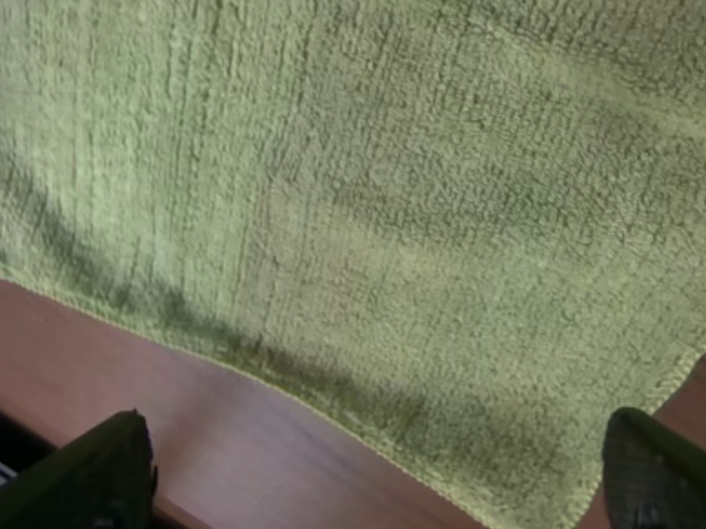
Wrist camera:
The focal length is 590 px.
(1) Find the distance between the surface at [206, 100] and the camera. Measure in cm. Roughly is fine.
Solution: 19 cm.
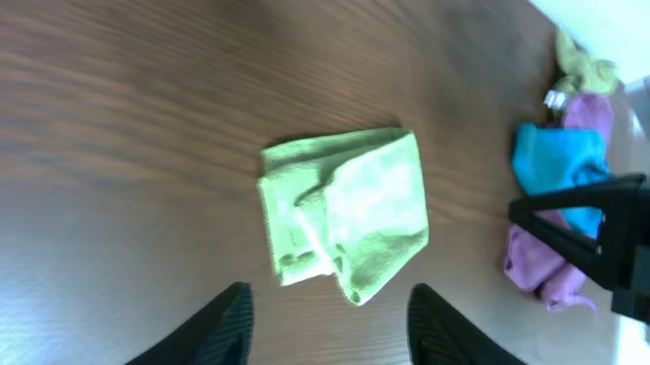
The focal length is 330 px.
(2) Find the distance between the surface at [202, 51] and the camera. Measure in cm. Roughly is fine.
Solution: 24 cm.
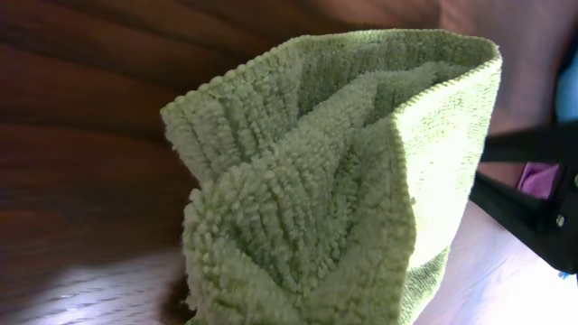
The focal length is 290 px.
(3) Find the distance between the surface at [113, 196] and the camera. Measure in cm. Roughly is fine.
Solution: 8 cm.
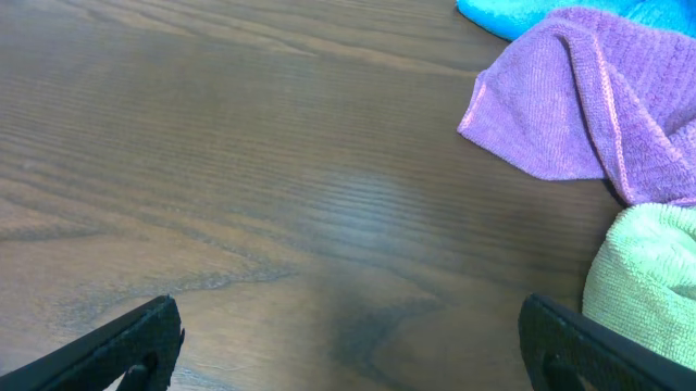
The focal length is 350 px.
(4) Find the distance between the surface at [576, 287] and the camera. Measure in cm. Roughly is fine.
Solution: 19 cm.
